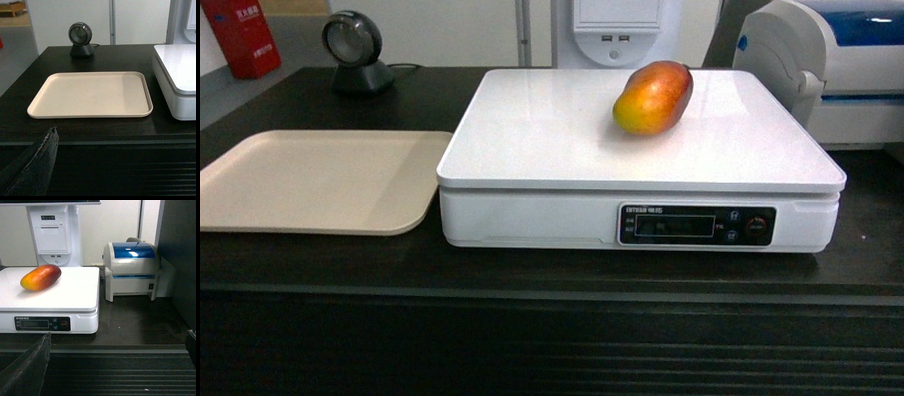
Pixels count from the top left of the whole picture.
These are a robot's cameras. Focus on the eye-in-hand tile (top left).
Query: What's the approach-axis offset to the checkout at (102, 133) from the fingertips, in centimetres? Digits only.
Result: 21.5
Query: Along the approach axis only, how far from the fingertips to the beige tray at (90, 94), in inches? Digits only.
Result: 14.2
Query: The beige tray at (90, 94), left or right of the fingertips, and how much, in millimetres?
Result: left by 76
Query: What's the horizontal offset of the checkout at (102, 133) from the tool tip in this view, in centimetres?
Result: left by 3.5
